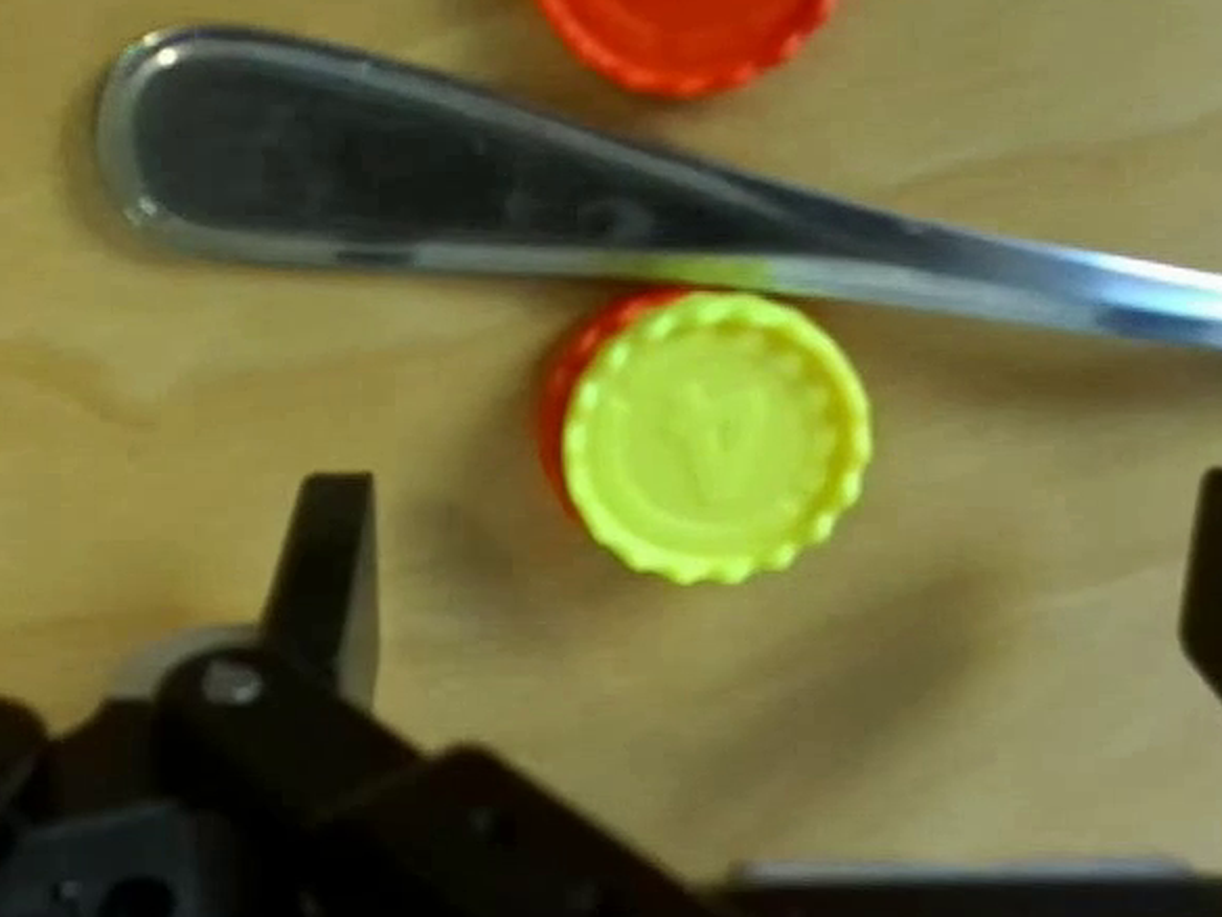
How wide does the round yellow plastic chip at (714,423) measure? 0.032 metres
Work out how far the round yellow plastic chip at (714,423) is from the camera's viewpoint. 0.161 metres
